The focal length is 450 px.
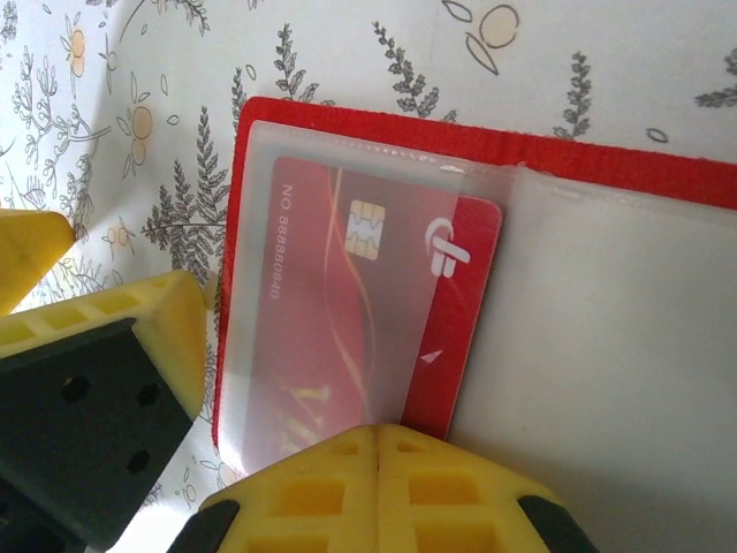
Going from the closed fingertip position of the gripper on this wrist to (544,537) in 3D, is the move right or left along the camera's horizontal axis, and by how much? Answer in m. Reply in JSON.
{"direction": "right", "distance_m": 0.020}

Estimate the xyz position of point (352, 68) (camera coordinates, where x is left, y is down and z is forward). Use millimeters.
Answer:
(4, -46, 100)

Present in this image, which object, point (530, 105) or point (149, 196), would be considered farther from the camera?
point (149, 196)

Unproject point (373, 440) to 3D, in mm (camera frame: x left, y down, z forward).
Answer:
(0, 30, 82)

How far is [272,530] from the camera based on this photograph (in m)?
0.059

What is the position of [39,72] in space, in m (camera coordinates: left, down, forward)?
(0.149, -0.092, 0.200)

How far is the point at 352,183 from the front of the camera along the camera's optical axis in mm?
96

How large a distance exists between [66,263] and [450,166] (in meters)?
0.196

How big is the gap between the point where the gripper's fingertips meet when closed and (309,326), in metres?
0.032

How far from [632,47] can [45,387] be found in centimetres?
12.1

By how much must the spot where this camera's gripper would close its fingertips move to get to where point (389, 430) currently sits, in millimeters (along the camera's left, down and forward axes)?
(-2, -6, -7)

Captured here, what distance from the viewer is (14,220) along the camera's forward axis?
0.176 m

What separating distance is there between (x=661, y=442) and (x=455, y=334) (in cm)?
3.7

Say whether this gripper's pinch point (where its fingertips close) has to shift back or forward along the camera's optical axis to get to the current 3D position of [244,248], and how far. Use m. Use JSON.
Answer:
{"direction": "forward", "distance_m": 0.026}

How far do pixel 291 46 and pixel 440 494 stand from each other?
0.104 meters

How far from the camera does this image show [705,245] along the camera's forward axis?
0.063 metres

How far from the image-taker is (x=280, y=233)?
4.35 inches

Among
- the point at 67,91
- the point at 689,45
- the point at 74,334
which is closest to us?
the point at 689,45

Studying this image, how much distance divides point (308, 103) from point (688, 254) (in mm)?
85

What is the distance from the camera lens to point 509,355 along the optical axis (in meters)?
0.082

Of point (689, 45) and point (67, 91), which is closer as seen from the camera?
point (689, 45)

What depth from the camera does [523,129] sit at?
0.262 ft

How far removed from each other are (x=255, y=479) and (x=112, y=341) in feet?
0.167

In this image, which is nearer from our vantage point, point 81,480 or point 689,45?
point 689,45

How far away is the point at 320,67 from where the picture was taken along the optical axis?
0.346ft

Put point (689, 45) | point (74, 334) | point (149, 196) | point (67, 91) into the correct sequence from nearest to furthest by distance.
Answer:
point (689, 45)
point (74, 334)
point (149, 196)
point (67, 91)

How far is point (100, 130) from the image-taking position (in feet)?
0.564
